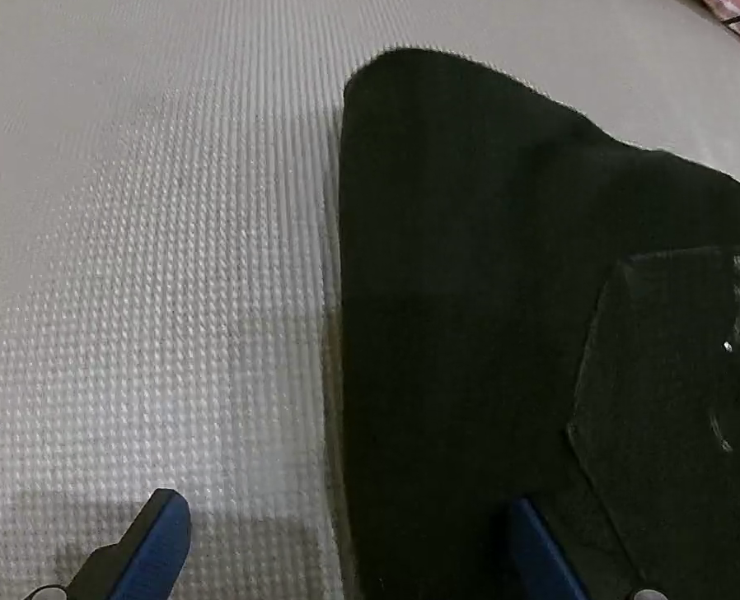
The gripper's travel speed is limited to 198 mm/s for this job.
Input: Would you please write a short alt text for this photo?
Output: A dark piece of fabric with a stitched pocket lies on a pale textured surface, with two gripper fingertips in the foreground.
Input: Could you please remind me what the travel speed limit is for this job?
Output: 198 mm/s
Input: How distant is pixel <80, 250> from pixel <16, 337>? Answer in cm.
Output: 3.4 centimetres
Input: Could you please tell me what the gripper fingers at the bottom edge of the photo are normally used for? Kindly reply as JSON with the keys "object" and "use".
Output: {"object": "gripper fingers", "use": "grasping and holding objects"}
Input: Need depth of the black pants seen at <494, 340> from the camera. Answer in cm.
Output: 13.3 centimetres
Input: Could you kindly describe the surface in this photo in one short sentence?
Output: It is a light grey surface with a fine, grid-like texture.
